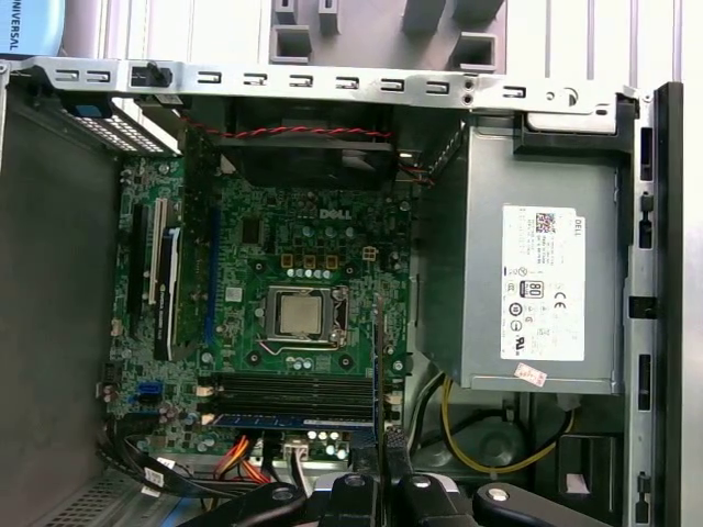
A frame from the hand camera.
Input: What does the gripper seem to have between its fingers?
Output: It seems to be holding a thin, flat strip seen edge-on, which looks like a circuit board.
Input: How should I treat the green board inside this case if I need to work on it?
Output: Ground yourself first and avoid touching its contacts or pressing hard on its parts.
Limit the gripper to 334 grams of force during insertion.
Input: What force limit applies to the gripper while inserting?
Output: 334 grams
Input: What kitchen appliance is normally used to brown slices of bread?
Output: A toaster
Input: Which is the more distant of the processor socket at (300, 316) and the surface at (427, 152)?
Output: processor socket at (300, 316)
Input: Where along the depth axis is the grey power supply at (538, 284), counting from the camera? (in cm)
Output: 21.9
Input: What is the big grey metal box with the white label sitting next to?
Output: The green circuit board, on its right
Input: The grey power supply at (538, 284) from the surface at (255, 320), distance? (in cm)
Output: 22.3
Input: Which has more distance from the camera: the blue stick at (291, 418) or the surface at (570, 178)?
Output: blue stick at (291, 418)
